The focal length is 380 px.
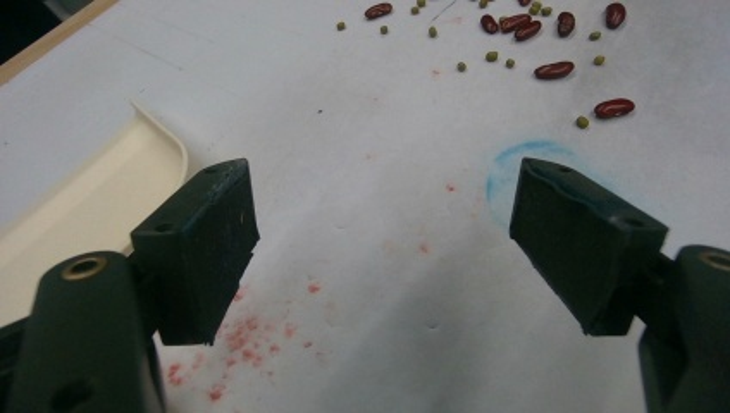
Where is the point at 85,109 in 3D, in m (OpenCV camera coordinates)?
(-0.191, -0.067, 0.253)

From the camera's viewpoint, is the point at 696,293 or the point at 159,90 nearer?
the point at 696,293

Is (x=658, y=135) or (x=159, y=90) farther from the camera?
(x=159, y=90)

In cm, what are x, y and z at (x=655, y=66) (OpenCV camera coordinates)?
(12.8, -6.2, 16.3)

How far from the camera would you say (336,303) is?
14.1 cm

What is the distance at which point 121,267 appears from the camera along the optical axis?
2.79 inches

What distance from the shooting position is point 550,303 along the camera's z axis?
0.124 meters

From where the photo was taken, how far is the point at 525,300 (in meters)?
0.127

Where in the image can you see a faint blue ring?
(517,162)

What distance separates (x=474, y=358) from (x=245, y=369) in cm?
8.1

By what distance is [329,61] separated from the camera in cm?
21.8

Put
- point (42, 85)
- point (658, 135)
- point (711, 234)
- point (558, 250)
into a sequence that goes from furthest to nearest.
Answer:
point (42, 85), point (658, 135), point (711, 234), point (558, 250)

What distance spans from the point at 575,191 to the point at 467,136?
0.084 m

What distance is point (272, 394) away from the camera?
0.425ft

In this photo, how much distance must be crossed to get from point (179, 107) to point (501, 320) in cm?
21.5

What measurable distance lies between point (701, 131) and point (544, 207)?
0.101 meters

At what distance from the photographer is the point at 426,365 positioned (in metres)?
0.124

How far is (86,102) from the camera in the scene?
257 mm
